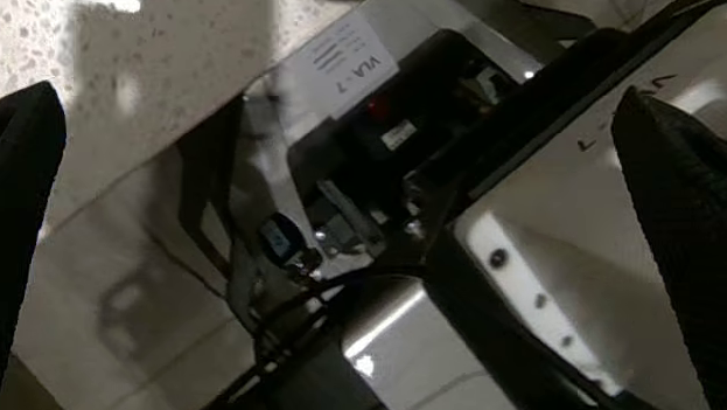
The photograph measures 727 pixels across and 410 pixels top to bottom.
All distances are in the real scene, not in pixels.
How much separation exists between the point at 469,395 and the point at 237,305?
628 mm

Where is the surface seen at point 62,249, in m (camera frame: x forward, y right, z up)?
(1.108, -0.455, -0.068)

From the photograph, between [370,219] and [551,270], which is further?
[370,219]

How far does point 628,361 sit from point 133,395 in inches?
39.47

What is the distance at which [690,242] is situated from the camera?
0.351 ft

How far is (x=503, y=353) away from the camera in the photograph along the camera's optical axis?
40.6 centimetres

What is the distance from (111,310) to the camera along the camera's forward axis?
1162 millimetres

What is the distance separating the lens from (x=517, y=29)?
38.31 inches

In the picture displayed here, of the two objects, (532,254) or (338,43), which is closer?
(532,254)

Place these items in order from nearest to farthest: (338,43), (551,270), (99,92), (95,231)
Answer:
(99,92) < (551,270) < (338,43) < (95,231)

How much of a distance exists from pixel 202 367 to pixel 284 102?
0.54m

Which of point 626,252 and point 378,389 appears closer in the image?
point 626,252

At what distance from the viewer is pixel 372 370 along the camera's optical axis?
15.01 inches

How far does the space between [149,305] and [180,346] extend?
90 mm

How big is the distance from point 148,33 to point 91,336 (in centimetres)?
100.6

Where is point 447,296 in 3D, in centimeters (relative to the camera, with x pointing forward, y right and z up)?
(38.8, 4.0, -4.5)

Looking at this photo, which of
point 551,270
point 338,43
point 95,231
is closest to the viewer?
point 551,270

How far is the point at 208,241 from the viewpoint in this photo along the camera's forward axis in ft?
3.87

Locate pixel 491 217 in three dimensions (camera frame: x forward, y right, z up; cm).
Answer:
(39.2, 6.3, -0.6)

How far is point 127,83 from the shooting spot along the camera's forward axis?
26.2 centimetres

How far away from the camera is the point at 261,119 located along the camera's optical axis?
920 mm

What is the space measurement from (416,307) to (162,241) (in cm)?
84.4

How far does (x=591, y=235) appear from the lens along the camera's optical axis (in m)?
0.32
